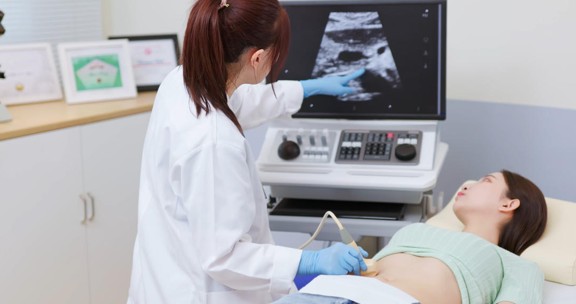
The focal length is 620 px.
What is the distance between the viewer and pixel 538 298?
1.49m

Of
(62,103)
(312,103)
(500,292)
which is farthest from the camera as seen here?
(62,103)

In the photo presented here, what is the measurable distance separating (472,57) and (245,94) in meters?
0.99

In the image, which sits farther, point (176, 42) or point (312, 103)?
point (176, 42)

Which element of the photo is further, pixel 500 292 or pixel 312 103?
pixel 312 103

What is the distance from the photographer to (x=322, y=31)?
6.59ft

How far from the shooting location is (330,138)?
203cm

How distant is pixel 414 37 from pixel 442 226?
1.94ft

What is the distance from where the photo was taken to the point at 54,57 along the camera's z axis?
2974mm

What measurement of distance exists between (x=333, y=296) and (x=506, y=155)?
128cm

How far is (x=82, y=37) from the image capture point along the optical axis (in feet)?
9.97

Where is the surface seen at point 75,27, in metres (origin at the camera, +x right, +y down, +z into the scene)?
(-1.02, -0.60, 2.99)

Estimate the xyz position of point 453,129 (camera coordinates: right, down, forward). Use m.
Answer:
(0.65, -0.09, 2.41)

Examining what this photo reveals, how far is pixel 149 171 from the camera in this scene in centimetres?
139

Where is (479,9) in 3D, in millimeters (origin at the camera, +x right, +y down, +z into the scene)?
(699, -519, 2242)

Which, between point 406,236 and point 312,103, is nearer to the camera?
point 406,236

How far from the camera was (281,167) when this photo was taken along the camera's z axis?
197cm

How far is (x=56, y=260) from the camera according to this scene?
7.68 ft

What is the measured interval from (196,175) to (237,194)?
0.09 meters

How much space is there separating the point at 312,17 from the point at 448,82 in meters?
0.68

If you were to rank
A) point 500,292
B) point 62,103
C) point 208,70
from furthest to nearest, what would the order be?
point 62,103
point 500,292
point 208,70

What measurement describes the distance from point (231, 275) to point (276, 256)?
0.10 metres

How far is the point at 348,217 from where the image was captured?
1868 mm
